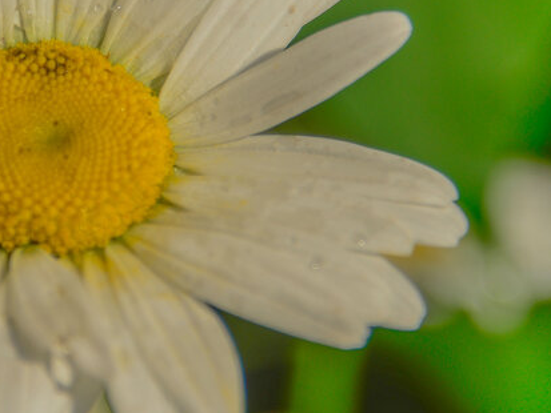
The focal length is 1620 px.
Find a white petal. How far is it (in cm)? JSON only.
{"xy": [283, 281], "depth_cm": 9.7}
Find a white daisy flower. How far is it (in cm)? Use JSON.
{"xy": [59, 125], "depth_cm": 10.5}
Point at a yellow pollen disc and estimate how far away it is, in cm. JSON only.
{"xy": [52, 145], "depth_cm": 10.3}
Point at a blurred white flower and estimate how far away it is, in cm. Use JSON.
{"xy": [520, 248], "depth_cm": 18.5}
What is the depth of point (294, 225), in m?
0.100
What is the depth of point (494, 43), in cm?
12.1
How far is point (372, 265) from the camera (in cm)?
9.6
